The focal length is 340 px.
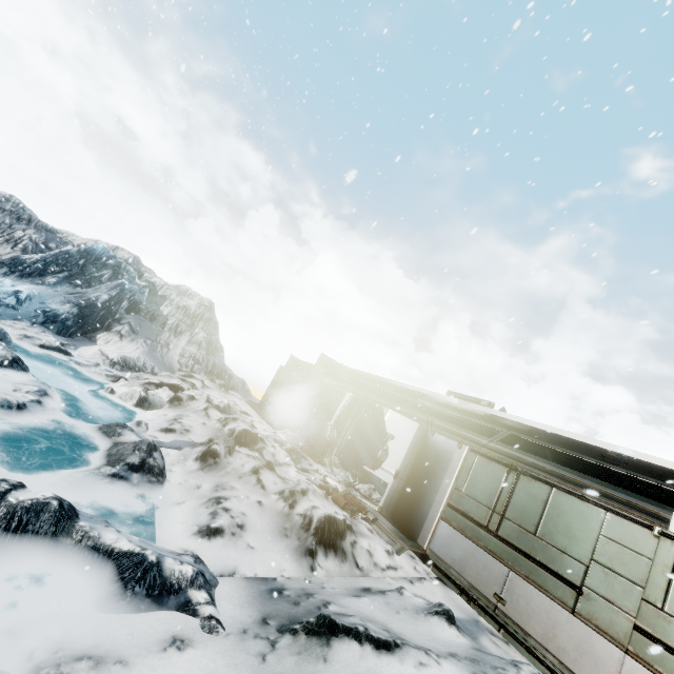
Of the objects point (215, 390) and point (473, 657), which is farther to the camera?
point (215, 390)

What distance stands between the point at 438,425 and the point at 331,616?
6746 mm

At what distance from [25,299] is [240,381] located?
13.7 m

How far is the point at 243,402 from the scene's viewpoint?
1938 centimetres

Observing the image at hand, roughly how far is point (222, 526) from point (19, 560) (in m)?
2.75

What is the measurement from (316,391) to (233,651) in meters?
12.1

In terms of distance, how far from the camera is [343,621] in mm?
4227

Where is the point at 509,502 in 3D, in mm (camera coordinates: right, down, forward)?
(3624, 3491, 7094)

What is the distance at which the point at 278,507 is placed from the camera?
280 inches

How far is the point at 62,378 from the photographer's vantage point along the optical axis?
11336mm

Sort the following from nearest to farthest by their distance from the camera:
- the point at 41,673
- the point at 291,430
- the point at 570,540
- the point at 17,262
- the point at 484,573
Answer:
the point at 41,673 → the point at 570,540 → the point at 484,573 → the point at 291,430 → the point at 17,262

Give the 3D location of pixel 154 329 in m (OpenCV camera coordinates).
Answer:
(-11.02, -0.48, 20.33)

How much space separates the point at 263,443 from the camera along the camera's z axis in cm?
1111

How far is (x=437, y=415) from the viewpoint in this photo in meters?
16.4

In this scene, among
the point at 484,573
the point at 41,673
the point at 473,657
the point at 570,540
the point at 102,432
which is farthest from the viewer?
the point at 102,432

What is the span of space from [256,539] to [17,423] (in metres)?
5.35

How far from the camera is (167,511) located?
6.32 metres

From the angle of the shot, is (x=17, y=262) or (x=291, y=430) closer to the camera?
(x=291, y=430)

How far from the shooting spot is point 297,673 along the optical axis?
11.8 feet

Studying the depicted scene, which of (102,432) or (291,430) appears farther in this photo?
(291,430)

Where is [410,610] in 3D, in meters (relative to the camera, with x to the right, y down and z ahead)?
(1.13, 4.20, 5.18)

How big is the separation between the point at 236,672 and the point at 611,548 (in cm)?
595

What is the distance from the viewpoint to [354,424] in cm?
1303
